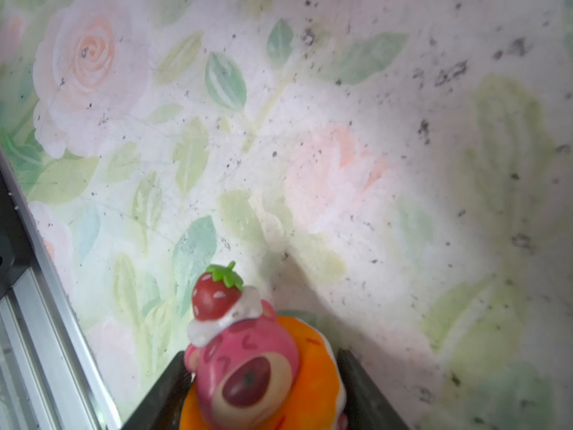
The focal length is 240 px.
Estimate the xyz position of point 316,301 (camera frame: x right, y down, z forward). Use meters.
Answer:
(0.012, 0.035, 0.103)

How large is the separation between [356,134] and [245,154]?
0.171ft

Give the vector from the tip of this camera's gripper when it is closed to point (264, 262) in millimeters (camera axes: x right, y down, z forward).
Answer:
(-1, -34, 19)

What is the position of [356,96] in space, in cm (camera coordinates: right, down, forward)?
(3.0, -4.8, 11.1)

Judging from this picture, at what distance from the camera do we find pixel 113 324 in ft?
0.41

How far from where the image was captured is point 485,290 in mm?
92

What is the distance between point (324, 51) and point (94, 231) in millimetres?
157

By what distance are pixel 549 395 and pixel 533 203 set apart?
59mm

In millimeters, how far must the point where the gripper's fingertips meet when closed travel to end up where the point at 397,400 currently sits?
53

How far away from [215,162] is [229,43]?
60 mm

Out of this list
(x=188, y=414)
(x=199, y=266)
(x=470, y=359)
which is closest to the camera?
(x=188, y=414)

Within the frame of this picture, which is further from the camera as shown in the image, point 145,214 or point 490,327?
point 145,214

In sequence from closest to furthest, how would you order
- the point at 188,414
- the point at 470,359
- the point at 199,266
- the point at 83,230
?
1. the point at 188,414
2. the point at 470,359
3. the point at 199,266
4. the point at 83,230

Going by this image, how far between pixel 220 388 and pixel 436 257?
87mm

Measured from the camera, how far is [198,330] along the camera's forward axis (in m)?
0.07

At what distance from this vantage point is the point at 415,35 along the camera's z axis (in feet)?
0.36

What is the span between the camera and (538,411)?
0.276 ft

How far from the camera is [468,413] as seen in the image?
8.8cm

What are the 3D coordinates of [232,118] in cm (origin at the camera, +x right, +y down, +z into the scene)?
(-2.8, -4.6, 12.4)

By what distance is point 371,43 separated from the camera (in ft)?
0.37

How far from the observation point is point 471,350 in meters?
0.09

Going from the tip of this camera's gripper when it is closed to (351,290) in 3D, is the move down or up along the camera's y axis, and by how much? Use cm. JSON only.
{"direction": "up", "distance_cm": 2.6}

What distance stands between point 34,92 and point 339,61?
21.3 centimetres

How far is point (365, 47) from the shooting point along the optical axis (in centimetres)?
11.3

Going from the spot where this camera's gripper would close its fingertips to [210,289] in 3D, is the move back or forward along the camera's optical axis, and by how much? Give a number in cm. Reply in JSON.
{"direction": "back", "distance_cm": 1.8}

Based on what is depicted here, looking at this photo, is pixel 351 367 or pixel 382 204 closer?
pixel 351 367

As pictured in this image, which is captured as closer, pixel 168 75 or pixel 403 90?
pixel 403 90
